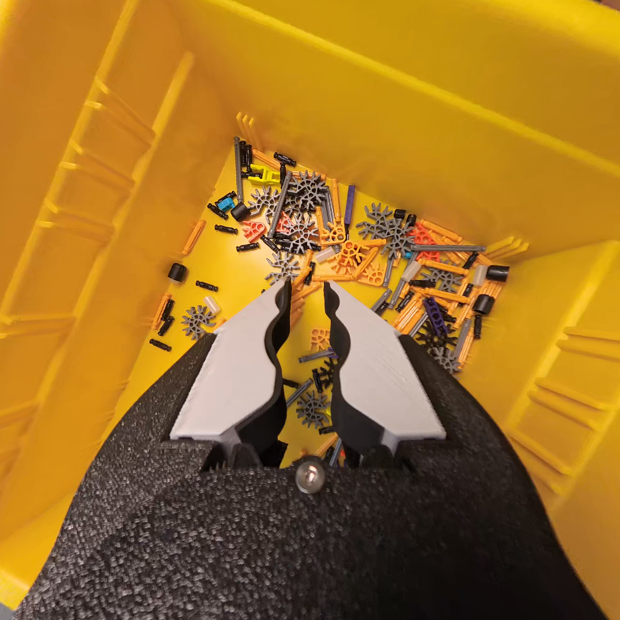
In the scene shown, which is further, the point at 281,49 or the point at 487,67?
the point at 281,49

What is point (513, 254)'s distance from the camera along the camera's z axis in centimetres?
13.9

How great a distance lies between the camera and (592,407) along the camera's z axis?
0.084 metres

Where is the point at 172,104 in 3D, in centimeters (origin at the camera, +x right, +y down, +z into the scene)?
(-6.2, -9.2, 11.7)

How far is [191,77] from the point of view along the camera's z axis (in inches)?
4.67

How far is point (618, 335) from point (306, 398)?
13.8 centimetres

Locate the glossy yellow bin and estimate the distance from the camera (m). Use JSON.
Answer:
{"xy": [436, 100], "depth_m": 0.085}

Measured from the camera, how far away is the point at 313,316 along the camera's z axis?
0.161 m

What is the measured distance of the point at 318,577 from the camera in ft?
0.131

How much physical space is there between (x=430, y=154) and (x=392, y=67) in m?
0.035

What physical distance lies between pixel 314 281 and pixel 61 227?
0.380 ft

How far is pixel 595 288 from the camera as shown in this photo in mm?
102

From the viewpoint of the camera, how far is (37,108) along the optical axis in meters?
0.081

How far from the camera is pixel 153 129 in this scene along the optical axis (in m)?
0.117

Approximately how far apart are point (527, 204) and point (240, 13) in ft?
0.414

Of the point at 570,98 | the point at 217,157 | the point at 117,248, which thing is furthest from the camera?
the point at 217,157

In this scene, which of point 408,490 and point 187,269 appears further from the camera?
point 187,269

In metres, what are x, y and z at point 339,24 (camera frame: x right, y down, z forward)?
(0.009, -0.085, 0.078)
